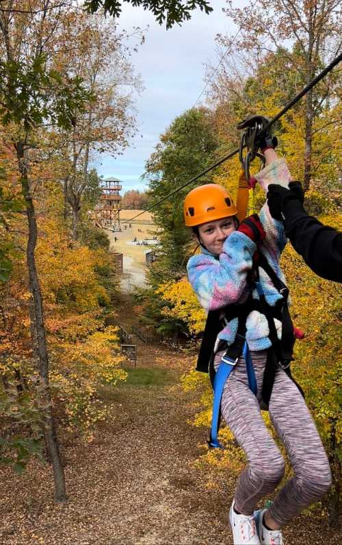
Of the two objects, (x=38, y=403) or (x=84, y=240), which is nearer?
(x=38, y=403)

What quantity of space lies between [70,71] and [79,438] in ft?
42.4

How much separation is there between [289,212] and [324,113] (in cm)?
1186

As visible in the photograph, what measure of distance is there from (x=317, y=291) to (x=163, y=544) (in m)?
6.50

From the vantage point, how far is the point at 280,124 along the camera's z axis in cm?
1777

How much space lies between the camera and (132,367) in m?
25.8

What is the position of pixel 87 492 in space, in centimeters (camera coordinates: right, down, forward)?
(-243, 637, 1248)

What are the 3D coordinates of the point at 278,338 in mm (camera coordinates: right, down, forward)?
(596, 365, 2383)

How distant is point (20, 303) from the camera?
1119 cm

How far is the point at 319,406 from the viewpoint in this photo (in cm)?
663

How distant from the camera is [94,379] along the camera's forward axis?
12672 mm

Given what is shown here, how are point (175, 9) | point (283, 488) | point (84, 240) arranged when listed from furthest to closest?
point (84, 240)
point (175, 9)
point (283, 488)

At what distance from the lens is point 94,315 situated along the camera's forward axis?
18406 millimetres

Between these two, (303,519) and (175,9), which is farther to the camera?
(303,519)

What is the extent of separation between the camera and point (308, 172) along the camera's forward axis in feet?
38.9

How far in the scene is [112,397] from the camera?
20.8 m

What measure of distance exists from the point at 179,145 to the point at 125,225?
50.2 m

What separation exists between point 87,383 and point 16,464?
8.45 metres

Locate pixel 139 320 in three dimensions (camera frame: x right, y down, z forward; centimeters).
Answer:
(-244, 369, 3300)

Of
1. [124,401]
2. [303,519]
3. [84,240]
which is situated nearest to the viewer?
[303,519]

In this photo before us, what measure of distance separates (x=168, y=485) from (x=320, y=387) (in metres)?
7.99

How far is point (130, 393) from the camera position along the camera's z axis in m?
21.8

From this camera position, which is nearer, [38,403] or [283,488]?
[283,488]
